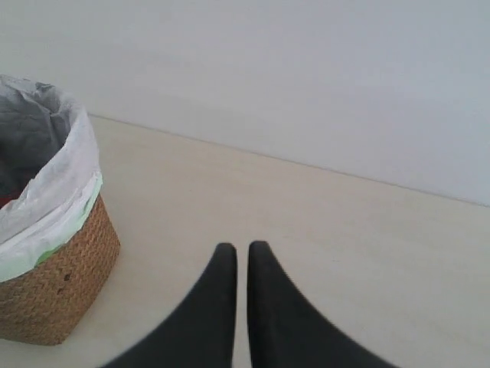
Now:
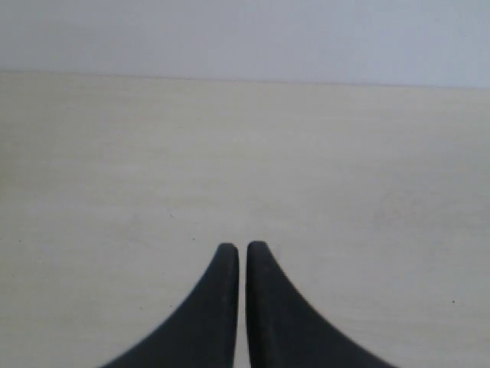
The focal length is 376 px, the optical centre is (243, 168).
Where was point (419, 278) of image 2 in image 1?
out of view
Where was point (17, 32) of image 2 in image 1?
[154, 106]
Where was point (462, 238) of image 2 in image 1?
out of view
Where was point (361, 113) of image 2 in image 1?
[471, 252]
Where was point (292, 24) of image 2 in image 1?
[414, 145]
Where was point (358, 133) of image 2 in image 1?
[465, 284]
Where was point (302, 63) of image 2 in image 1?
[416, 175]
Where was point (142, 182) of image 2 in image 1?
hidden
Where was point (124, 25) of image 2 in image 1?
[248, 118]
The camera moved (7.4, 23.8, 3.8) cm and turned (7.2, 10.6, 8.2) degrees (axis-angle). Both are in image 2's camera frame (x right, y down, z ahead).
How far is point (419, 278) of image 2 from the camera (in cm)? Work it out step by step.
Match in image 1: out of view, so can't triangulate
Depth by eye ≈ 32.3 cm
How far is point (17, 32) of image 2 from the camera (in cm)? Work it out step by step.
Match in image 1: (154, 106)
Lens distortion: small
Without the rotation = (154, 106) rotated by (-7.2, -10.6, -8.2) degrees = (73, 170)
Parallax in y = 170 - 32 = 138 px
Pixels from centre = 170 - 168 = 2 px
Depth = (focal length * move down - pixels from centre * move ahead) / parallax = (376 * 23.8 - 2 * 3.8) / 138 = (8948.8 - 7.6) / 138 = 8941.2 / 138 = 64.8 cm
